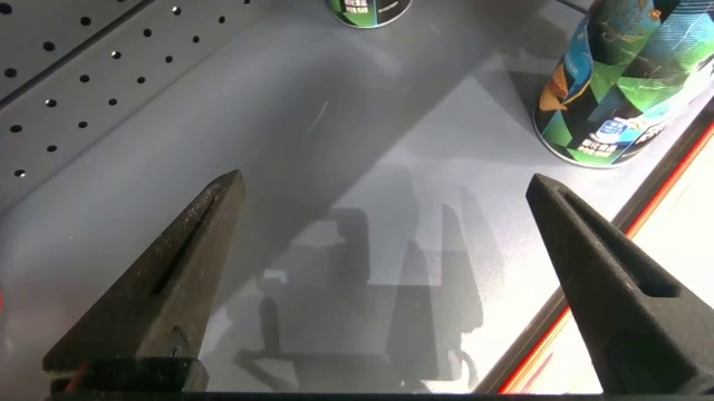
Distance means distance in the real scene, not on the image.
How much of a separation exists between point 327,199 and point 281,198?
0.096 ft

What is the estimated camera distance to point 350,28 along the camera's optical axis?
0.287 metres

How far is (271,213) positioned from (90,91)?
14.7cm

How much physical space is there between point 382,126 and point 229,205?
0.154 m

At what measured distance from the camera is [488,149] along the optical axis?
23.2cm

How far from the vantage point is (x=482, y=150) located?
0.232 meters

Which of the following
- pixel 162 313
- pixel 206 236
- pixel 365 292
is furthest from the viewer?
pixel 365 292

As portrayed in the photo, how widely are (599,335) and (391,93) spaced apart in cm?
20.5

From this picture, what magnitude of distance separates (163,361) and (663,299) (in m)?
0.098

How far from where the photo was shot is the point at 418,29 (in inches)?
11.04

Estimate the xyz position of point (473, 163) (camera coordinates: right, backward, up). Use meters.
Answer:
(0.072, -0.229, 0.025)

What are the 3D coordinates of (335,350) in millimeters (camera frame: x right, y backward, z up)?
(-11, -193, -77)

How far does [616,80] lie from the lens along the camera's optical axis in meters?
0.168

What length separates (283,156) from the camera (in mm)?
245

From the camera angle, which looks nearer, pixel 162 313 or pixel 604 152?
pixel 162 313

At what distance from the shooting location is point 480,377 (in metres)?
0.181

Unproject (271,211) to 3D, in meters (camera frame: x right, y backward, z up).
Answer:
(-0.053, -0.230, -0.005)

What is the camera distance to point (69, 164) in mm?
261

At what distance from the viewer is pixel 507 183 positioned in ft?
0.726

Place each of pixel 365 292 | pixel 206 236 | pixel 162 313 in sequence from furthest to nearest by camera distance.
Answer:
pixel 365 292 > pixel 206 236 > pixel 162 313

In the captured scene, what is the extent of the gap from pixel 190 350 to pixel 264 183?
0.160 metres

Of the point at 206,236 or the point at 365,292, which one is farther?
the point at 365,292

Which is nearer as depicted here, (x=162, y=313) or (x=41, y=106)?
(x=162, y=313)
